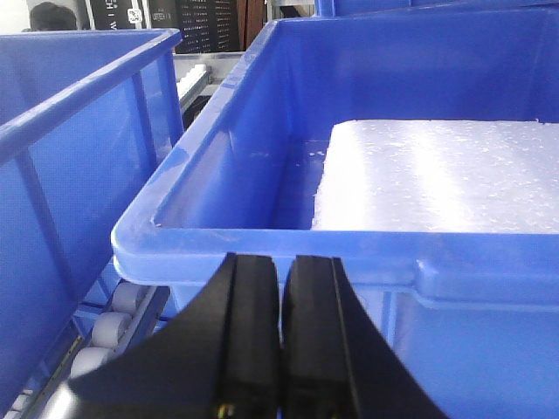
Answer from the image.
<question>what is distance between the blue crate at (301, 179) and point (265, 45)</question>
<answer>approximately 16.2cm</answer>
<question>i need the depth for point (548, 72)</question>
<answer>approximately 52.0cm</answer>
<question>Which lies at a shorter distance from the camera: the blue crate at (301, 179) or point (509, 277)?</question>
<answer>point (509, 277)</answer>
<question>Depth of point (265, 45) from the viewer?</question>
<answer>approximately 44.8cm</answer>
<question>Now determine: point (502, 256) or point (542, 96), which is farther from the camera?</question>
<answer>point (542, 96)</answer>
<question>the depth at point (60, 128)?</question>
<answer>approximately 33.0cm</answer>
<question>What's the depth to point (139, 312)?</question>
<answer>approximately 37.5cm</answer>
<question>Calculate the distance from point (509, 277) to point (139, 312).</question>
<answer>approximately 31.4cm</answer>
